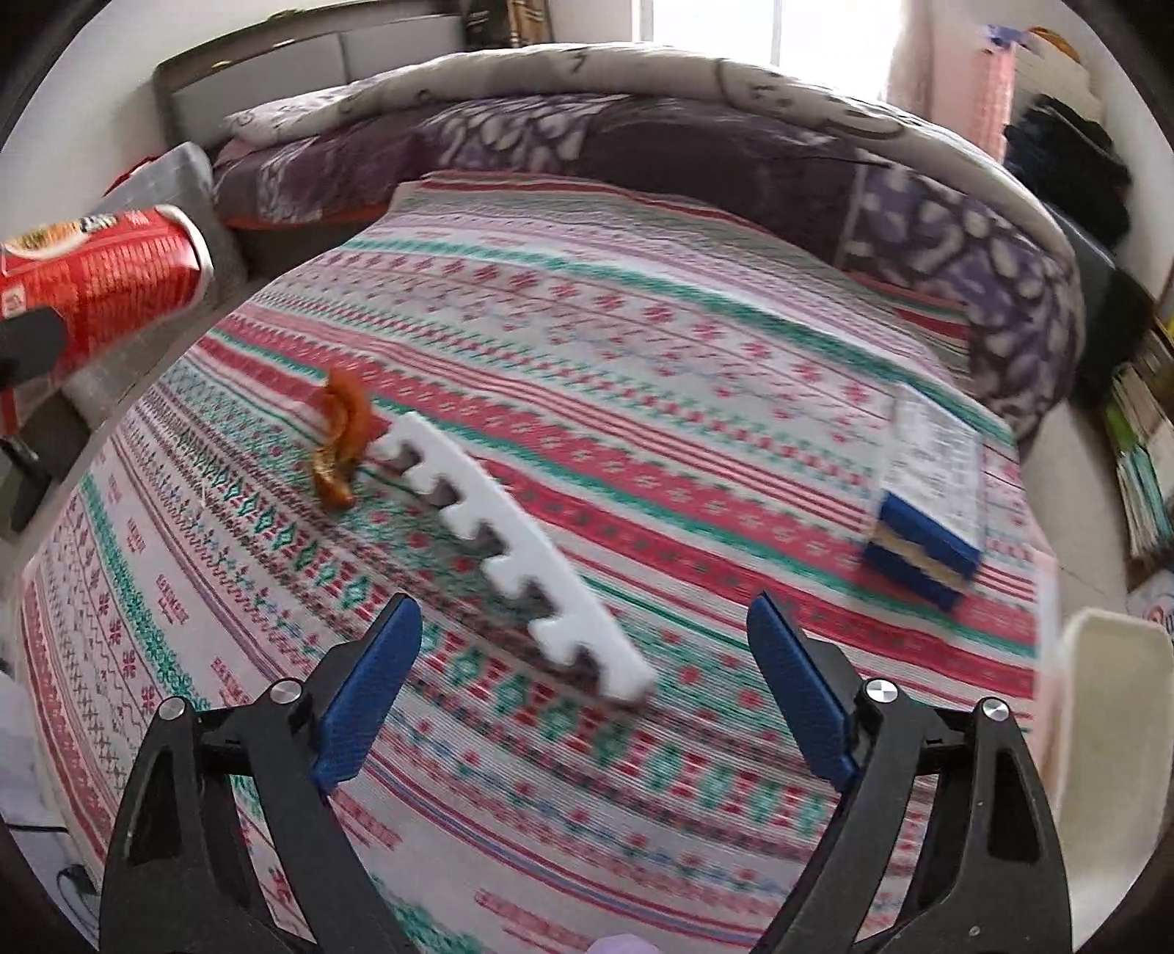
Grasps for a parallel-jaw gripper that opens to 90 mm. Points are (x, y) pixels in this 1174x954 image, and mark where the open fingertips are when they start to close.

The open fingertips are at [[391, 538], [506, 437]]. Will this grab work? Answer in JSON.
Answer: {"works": true}

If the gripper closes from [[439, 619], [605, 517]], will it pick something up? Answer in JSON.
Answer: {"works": true}

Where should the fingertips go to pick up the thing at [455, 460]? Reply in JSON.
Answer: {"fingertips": [[447, 575], [546, 500]]}

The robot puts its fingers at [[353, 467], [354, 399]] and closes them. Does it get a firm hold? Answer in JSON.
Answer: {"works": false, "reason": "too_narrow"}

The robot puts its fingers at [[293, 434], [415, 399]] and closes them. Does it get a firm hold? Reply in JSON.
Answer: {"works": true}

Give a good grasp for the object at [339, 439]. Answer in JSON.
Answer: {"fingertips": [[312, 444], [397, 418]]}

